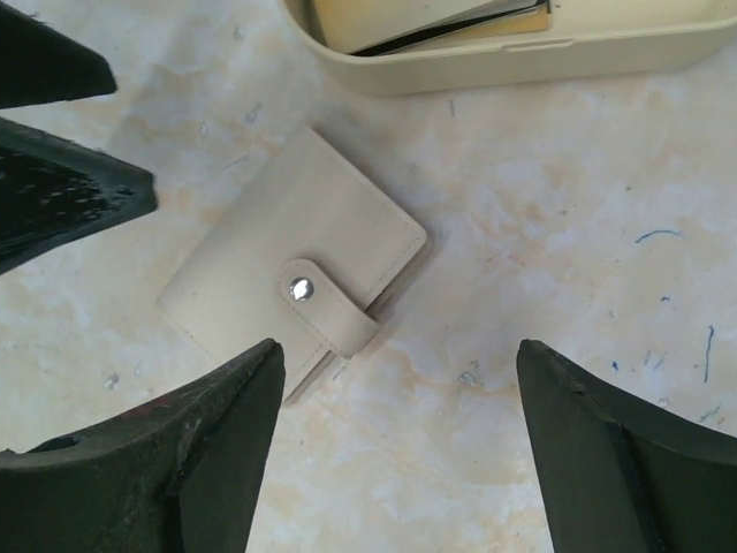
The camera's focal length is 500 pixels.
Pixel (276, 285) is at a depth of 0.216 metres.
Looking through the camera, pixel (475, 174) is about 0.215 metres away.
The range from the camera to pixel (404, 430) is 0.224 metres.
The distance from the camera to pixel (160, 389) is 0.247 metres.
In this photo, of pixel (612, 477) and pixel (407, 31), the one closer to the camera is pixel (612, 477).
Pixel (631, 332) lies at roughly 0.203 metres from the camera.
